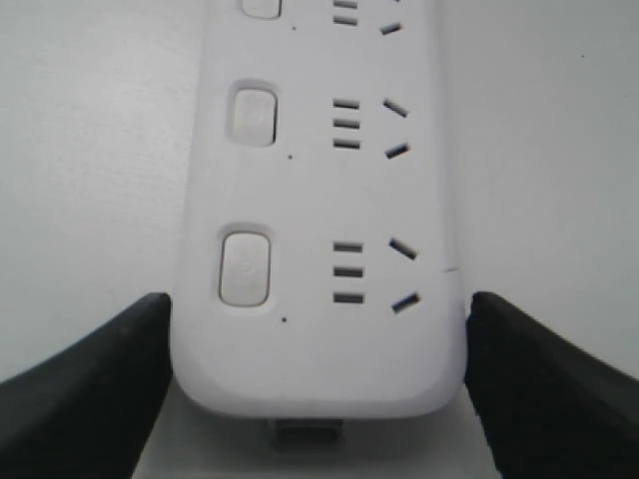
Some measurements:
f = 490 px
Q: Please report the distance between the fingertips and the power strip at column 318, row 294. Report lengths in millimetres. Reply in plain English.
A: The power strip at column 318, row 294 sits 14 millimeters from the gripper's fingertips.
